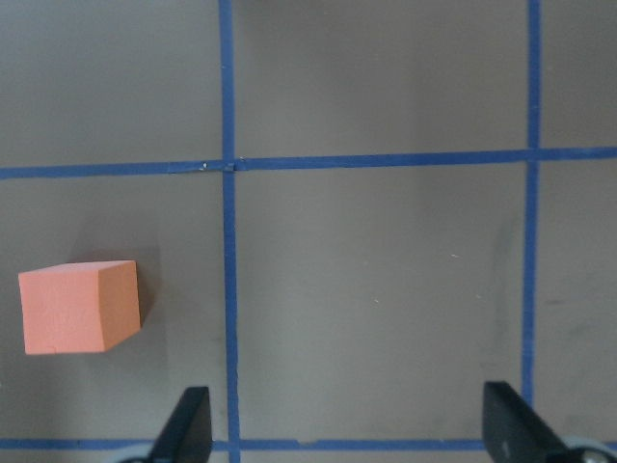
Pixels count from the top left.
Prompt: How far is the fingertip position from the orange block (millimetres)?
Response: approx. 236 millimeters

